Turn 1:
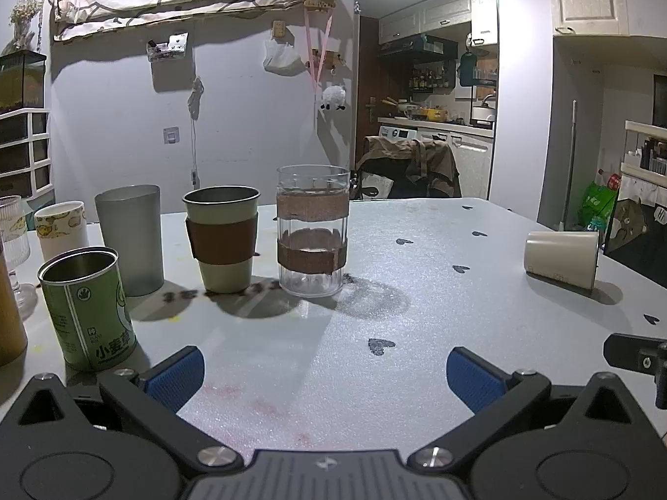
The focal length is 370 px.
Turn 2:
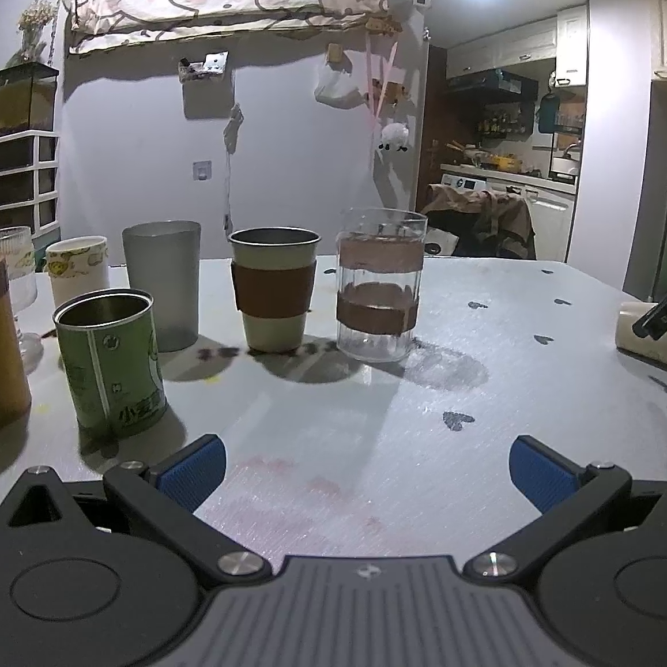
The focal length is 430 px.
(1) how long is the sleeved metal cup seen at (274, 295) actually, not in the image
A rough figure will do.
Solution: Looks like 12 centimeters.
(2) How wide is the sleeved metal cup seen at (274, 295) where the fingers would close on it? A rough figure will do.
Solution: roughly 7 centimeters
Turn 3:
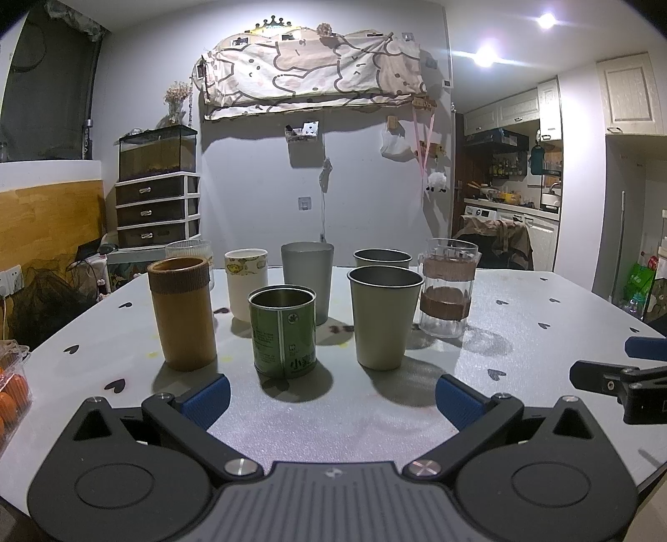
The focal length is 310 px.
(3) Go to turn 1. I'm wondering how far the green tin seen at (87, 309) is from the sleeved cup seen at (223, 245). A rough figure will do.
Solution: Somewhere around 16 centimeters.
